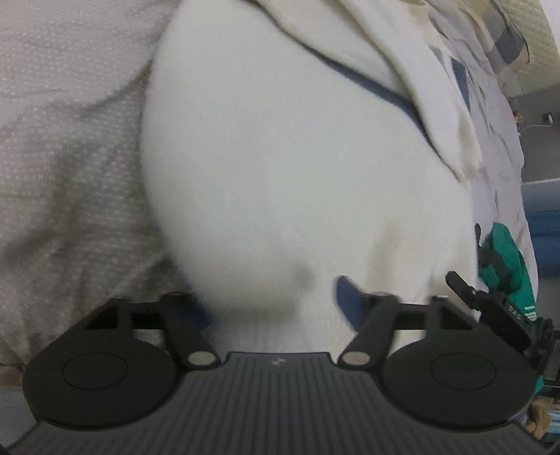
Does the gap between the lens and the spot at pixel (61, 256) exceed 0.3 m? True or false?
false
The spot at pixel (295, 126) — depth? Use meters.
0.195
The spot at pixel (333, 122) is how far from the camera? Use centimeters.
22.1
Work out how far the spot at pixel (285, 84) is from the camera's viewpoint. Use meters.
0.194
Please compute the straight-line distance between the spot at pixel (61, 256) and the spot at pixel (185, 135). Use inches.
4.3
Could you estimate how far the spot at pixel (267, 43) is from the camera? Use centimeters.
18.5
